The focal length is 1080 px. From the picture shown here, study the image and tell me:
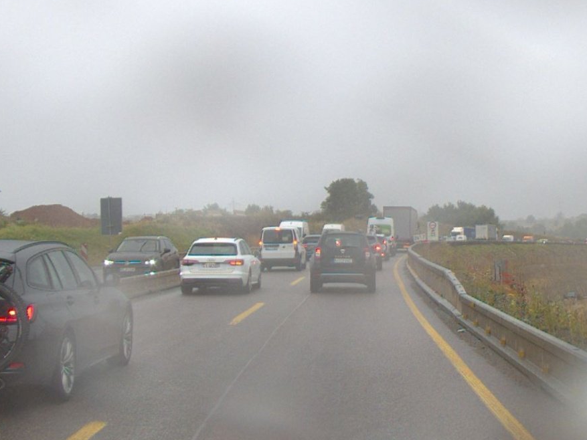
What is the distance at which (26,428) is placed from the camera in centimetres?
865

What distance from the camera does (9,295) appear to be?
343 inches

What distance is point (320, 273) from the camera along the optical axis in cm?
2872

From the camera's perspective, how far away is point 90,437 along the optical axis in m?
8.50

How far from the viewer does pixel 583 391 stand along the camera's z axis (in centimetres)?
893

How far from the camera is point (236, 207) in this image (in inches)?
1073

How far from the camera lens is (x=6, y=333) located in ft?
27.3

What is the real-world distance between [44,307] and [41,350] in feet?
1.13

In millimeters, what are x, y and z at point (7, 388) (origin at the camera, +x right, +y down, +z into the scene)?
(-2213, 1248, 8508)

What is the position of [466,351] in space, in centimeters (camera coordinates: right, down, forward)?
(246, 179, 1527)

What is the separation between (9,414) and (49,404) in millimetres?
365

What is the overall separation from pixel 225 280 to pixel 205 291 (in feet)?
2.05

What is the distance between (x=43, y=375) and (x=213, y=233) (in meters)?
18.5

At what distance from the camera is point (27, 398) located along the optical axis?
861 centimetres

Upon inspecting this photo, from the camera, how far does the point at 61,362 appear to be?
8.82m

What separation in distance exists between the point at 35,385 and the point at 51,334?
461mm

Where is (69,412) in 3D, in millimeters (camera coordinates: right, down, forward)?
(-1798, 1478, 8780)
